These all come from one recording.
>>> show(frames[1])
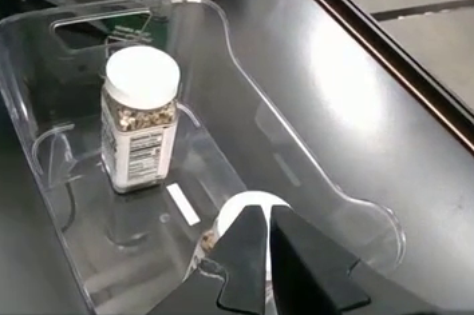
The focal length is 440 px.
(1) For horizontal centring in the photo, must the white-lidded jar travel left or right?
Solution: right
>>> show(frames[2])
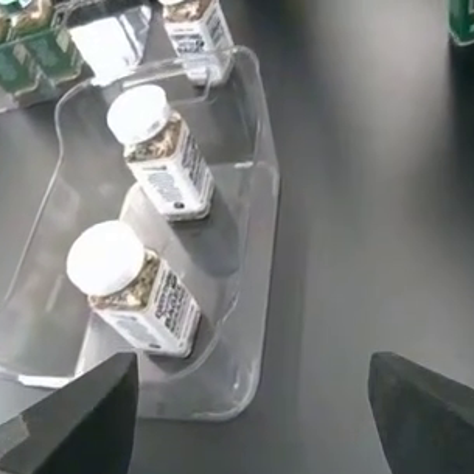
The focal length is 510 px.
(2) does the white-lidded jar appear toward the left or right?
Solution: left
